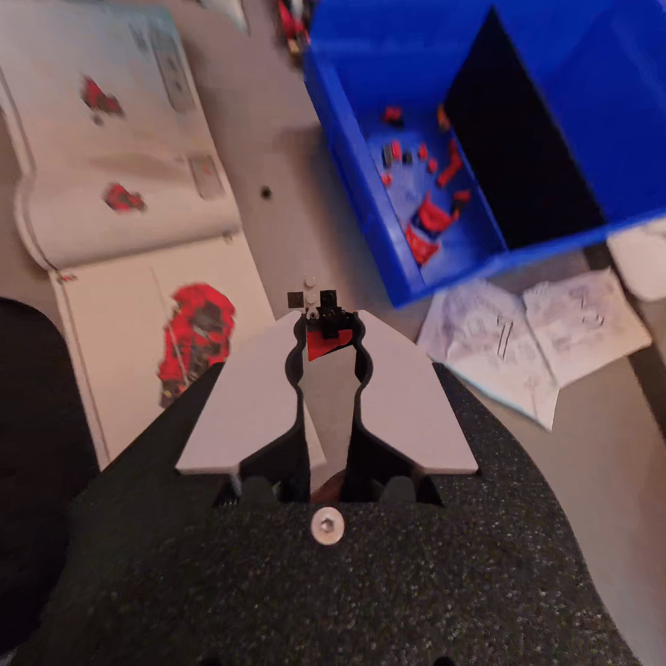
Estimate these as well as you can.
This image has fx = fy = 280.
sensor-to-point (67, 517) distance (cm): 14.5
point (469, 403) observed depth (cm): 7.9
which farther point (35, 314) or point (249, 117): point (249, 117)
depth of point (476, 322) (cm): 24.0
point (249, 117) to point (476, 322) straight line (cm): 26.3
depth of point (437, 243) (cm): 25.2
